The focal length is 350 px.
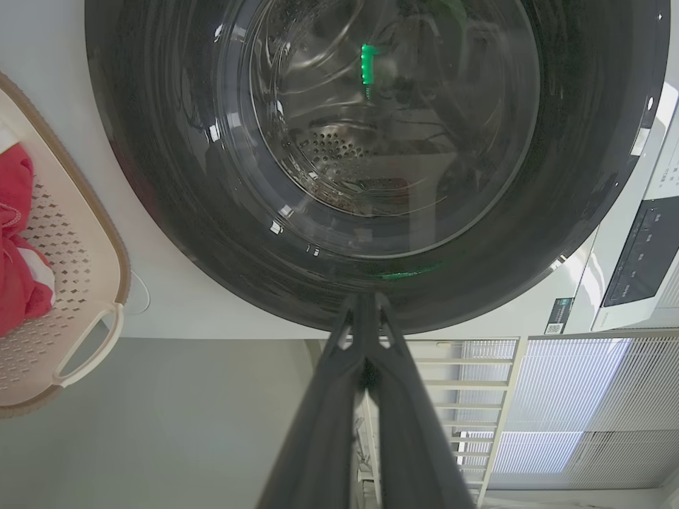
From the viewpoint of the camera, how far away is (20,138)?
34.8 centimetres

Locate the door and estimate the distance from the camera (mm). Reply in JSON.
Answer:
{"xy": [590, 177], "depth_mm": 293}

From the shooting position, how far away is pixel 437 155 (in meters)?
0.35

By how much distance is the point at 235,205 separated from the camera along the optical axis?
365 mm

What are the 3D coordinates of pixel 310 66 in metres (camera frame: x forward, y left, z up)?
(0.336, 0.029, 0.185)

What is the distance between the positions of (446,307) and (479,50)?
261 millimetres

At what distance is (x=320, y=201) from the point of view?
401 millimetres

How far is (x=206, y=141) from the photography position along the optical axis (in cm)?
33.3

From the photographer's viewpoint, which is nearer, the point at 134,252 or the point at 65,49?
the point at 65,49

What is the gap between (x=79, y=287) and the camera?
16.97 inches

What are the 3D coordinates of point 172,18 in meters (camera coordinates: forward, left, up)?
(0.268, 0.131, 0.184)

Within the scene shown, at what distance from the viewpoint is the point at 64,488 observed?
0.50m

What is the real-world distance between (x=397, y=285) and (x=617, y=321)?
0.31m

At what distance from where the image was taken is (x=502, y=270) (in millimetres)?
359

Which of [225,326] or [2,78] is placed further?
[225,326]

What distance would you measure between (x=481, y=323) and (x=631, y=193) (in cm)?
22.4

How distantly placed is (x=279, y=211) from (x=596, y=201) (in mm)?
317

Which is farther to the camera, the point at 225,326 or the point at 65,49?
the point at 225,326
